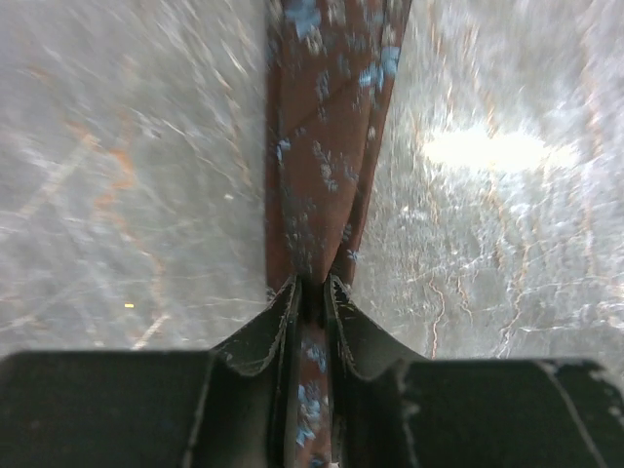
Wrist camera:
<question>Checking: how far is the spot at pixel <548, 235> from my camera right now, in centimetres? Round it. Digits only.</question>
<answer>15</answer>
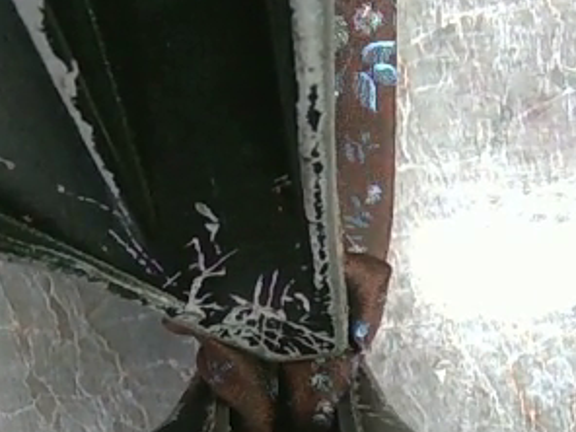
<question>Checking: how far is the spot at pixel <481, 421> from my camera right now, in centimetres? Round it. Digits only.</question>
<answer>15</answer>
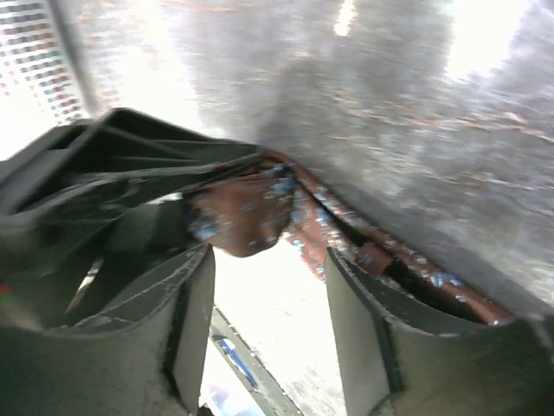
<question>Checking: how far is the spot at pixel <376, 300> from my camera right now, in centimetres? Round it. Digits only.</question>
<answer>9</answer>
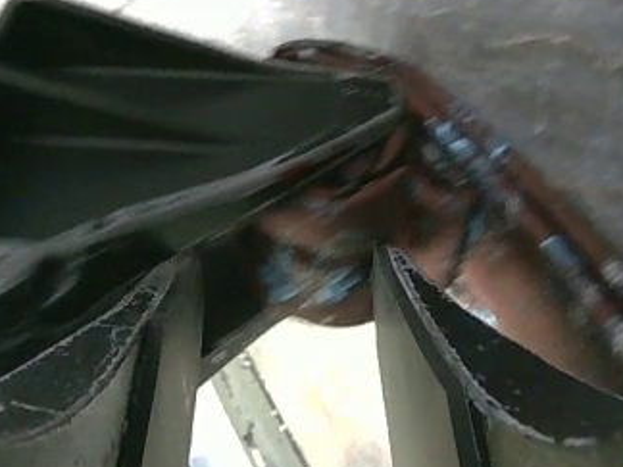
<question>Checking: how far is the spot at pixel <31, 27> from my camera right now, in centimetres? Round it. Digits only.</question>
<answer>14</answer>
